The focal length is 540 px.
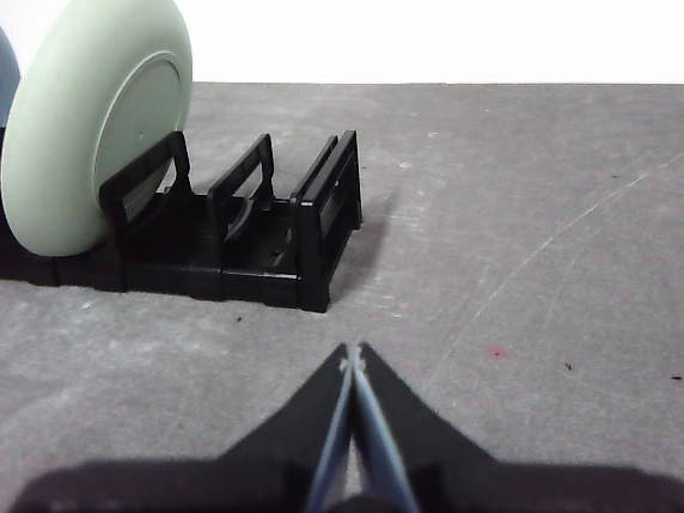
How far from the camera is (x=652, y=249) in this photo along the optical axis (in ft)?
1.224

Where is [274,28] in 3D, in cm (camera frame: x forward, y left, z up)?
(76.8, 9.6, 32.4)

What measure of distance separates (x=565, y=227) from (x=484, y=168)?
0.123 metres

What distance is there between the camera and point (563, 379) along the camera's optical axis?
28.2 centimetres

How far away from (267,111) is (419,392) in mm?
499

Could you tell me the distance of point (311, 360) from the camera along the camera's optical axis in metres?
0.309

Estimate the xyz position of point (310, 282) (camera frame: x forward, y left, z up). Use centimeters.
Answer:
(33.7, 2.0, -1.6)

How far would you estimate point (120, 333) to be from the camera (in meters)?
0.342

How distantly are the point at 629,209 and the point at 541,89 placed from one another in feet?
1.075

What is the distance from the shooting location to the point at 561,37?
684 millimetres

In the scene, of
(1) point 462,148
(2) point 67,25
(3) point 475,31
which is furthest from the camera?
(3) point 475,31

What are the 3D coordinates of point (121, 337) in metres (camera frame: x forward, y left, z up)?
(0.338, 0.136, -0.050)

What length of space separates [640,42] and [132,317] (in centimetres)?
66.9

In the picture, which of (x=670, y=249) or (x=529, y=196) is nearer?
(x=670, y=249)

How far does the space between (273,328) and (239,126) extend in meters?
0.385

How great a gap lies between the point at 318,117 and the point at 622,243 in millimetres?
393

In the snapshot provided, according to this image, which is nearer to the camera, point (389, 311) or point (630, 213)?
point (389, 311)

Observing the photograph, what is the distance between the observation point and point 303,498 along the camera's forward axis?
0.226 ft

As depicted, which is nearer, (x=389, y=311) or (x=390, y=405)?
(x=390, y=405)

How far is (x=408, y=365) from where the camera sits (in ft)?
0.984

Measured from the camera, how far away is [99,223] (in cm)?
36.0

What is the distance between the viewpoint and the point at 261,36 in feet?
2.555

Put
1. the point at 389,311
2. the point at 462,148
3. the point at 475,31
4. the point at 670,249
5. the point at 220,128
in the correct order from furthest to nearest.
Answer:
the point at 475,31
the point at 220,128
the point at 462,148
the point at 670,249
the point at 389,311
